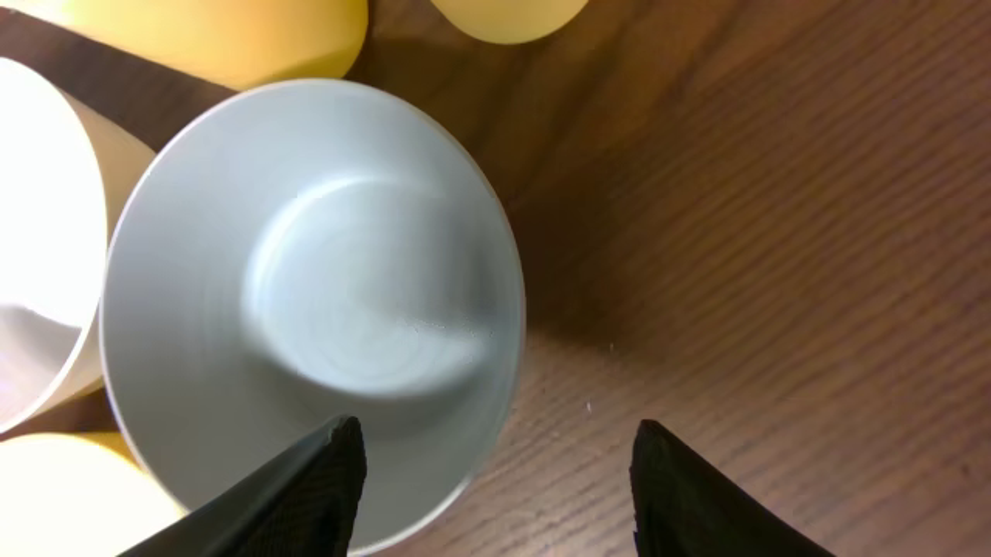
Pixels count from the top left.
Query: Is the white cup at (50, 172) to the right of the yellow cup at (245, 44) or to the left of it, in the image? Format: JSON
Result: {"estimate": "left"}
Query: If the robot picked up the white cup at (50, 172), which way would it have to carry it in the image to reach the yellow cup at (245, 44), down or up? Format: JSON
Result: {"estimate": "up"}
Query: Can you tell me whether moving the gripper 36 mm forward would bring its fingertips beyond the yellow cup at (245, 44)? Format: JSON
Result: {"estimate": false}
